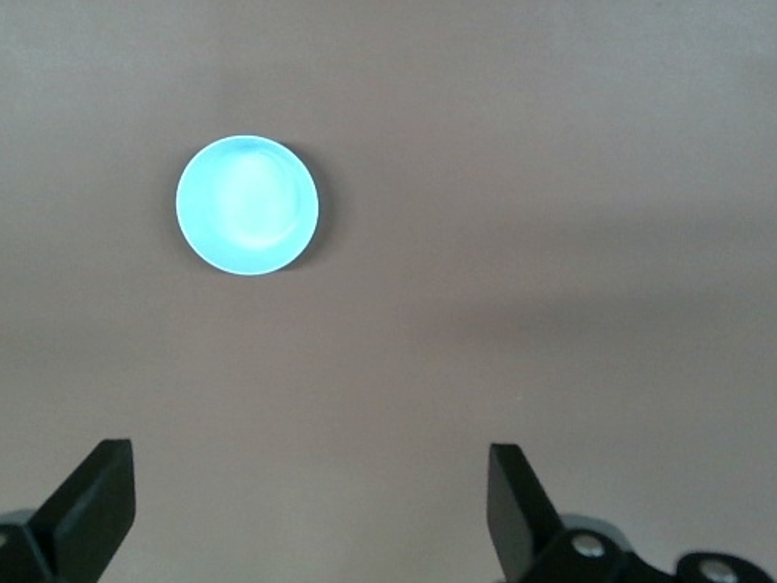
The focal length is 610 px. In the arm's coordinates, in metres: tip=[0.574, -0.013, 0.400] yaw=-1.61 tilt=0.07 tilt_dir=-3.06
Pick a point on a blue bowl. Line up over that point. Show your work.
Blue bowl: at (247, 195)
Where the gripper would land: (336, 221)
Error right in the picture ≈ -0.081 m
Error up in the picture ≈ 0.026 m
Picture right, in the arm's axes = (cos(yaw), sin(yaw)) = (cos(-1.61), sin(-1.61)) = (-0.039, -0.999)
Picture up, in the arm's axes = (-sin(yaw), cos(yaw)) = (0.999, -0.039)
Move = error right · picture right + error up · picture up = -0.081 · (-0.039, -0.999) + 0.026 · (0.999, -0.039) = (0.029, 0.080) m
Goal = tip + move = (0.574, -0.013) + (0.029, 0.080) = (0.603, 0.067) m
Length of the move = √(0.029² + 0.080²) = 0.085 m
Already lined up (within 0.02 m)? 0.085 ≥ 0.02, so no
